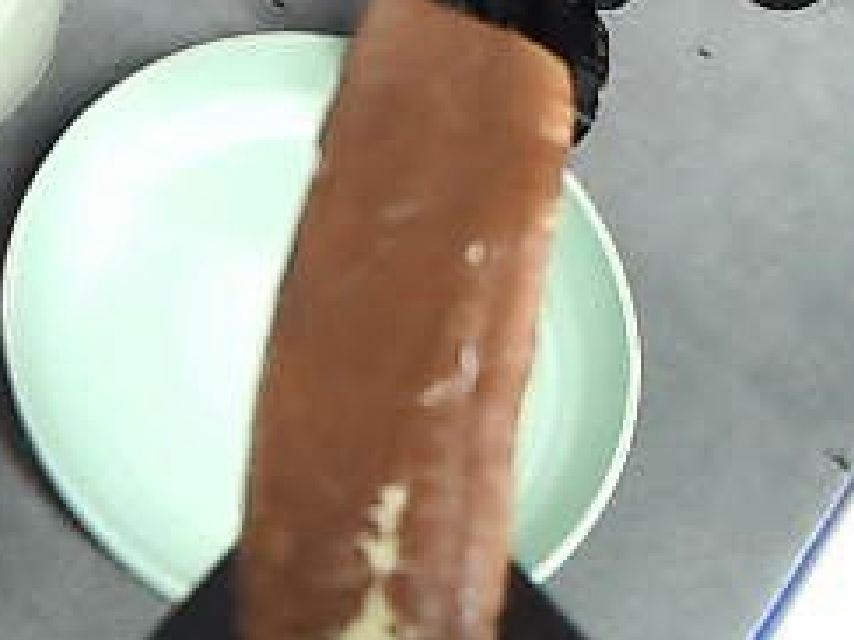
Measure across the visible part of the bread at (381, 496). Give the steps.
True size ~ 1.4 cm
Edges: (251, 477), (511, 515)
Size in the image = sqrt((511 - 251)**2 + (515 - 477)**2) = 263 px
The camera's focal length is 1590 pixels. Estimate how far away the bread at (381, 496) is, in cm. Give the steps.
Depth = focal length * true size / size in the image = 1590 * 1.4 / 263 = 8.5 cm
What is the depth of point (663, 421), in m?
0.533
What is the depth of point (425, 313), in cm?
8.7
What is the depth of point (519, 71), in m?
0.098
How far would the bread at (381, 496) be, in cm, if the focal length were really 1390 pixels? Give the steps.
Depth = focal length * true size / size in the image = 1390 * 1.4 / 263 = 7.4 cm
